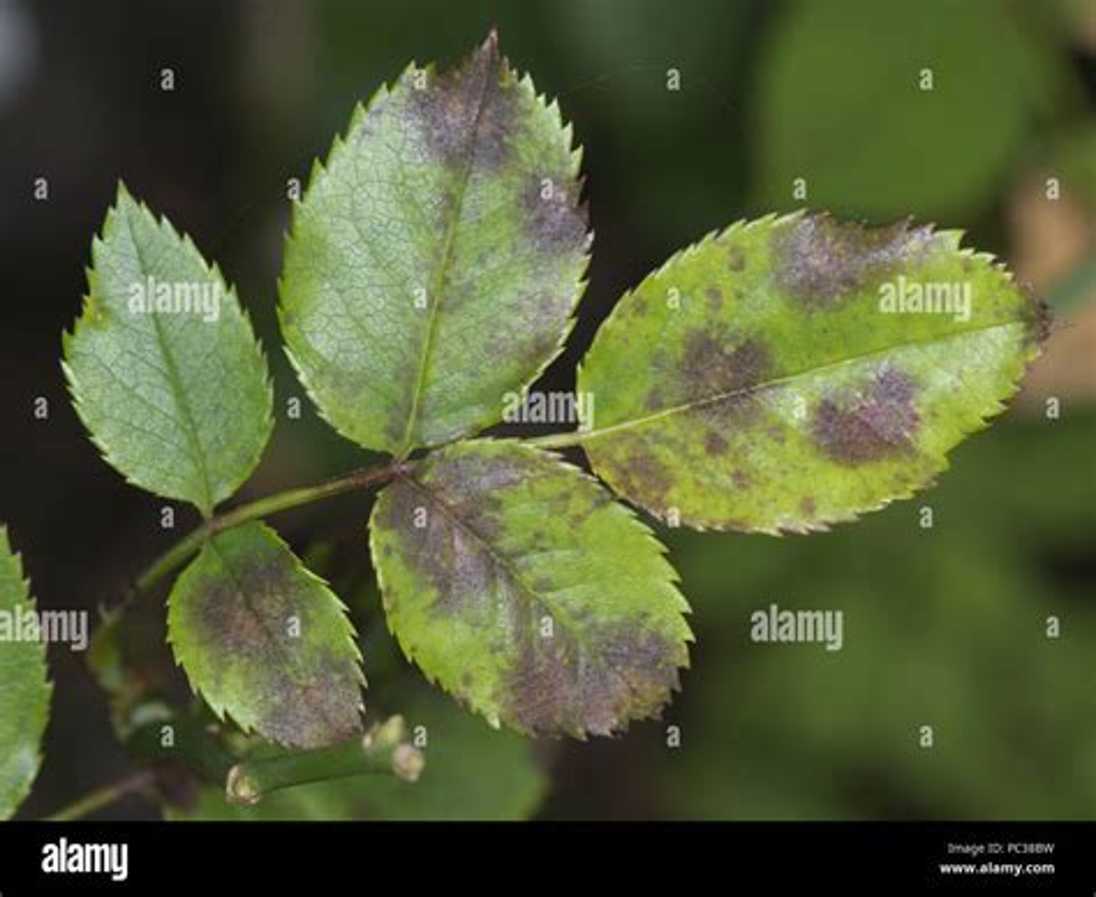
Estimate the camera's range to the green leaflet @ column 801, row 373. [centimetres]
21.9 centimetres
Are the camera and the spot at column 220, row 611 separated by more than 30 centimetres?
nope
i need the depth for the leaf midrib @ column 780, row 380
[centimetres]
22.0 centimetres
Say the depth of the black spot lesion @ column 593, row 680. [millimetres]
218 millimetres
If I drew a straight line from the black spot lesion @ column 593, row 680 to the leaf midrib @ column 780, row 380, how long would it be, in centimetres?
3.0 centimetres
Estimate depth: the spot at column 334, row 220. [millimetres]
219 millimetres
